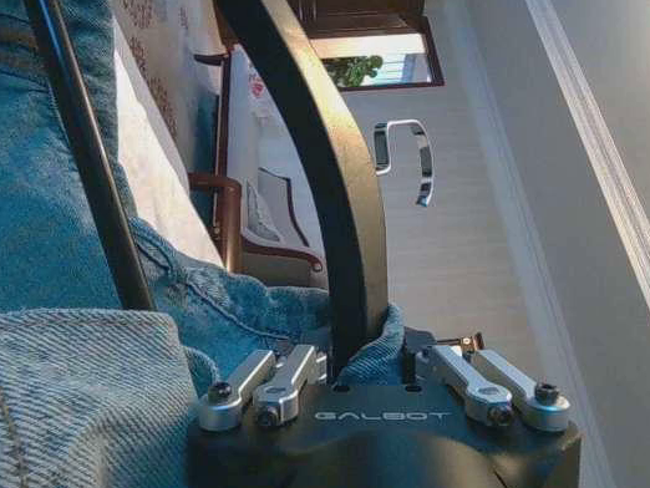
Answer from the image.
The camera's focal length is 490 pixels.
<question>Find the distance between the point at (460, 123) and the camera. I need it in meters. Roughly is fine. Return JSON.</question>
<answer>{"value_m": 4.15}</answer>
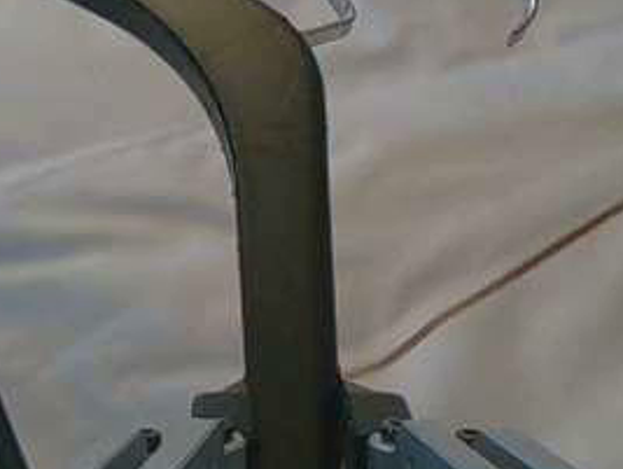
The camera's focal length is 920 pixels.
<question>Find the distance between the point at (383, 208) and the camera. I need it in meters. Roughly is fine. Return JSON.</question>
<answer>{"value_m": 0.44}</answer>
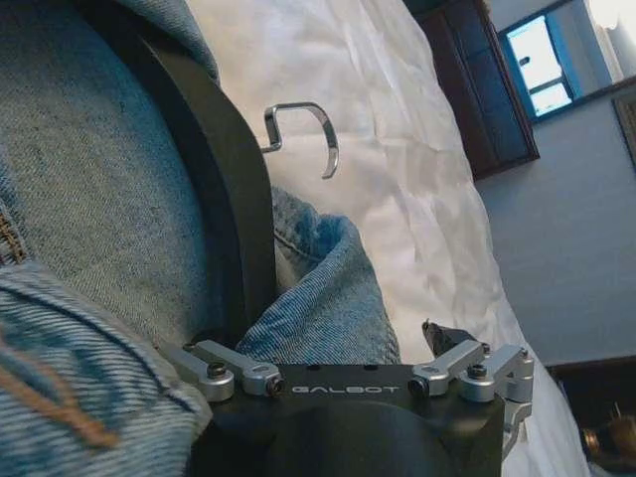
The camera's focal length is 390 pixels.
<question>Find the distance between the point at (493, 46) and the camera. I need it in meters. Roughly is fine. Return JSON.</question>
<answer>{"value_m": 2.36}</answer>
